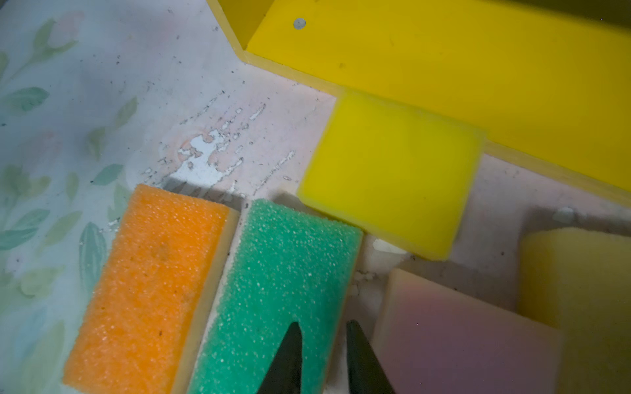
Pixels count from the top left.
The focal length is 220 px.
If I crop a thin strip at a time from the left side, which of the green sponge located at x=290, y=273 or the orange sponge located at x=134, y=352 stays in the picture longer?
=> the green sponge
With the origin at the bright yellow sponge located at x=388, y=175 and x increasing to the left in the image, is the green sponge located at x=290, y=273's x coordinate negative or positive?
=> positive
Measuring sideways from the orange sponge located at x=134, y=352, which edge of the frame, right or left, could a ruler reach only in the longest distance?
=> right
